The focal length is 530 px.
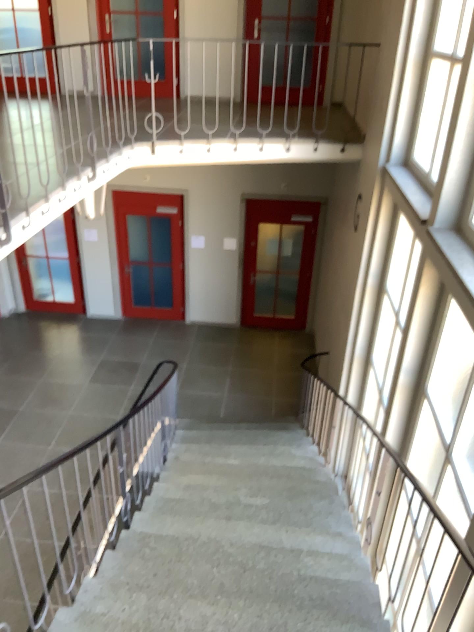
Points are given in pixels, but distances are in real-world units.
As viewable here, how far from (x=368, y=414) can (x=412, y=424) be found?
0.90 metres

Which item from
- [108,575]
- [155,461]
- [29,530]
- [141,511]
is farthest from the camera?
[155,461]

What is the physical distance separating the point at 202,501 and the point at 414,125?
340 cm

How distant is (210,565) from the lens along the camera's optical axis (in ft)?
10.3

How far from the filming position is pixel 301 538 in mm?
3562

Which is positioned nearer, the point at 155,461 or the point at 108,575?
the point at 108,575

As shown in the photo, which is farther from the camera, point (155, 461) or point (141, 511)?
point (155, 461)

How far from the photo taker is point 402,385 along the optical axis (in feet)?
12.8

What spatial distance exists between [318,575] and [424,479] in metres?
0.99

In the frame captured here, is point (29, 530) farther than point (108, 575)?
No

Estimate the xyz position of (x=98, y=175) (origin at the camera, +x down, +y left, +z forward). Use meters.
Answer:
(-1.11, 1.14, 4.42)

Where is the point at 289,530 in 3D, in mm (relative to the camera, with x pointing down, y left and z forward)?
(1536, -366, 3676)

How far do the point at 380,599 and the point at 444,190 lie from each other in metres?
2.33

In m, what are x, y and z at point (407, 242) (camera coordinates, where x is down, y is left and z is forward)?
(-0.57, -1.44, 4.47)

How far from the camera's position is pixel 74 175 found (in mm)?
4074

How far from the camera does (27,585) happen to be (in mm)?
2180

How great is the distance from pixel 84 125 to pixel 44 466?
2.85 metres

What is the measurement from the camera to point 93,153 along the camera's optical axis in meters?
4.31

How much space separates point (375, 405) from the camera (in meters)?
4.66

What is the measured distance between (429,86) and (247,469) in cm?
352

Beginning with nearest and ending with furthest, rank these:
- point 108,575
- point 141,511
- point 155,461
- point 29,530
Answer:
point 29,530 < point 108,575 < point 141,511 < point 155,461

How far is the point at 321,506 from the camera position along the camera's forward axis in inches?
165

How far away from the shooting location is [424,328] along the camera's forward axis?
11.7 ft
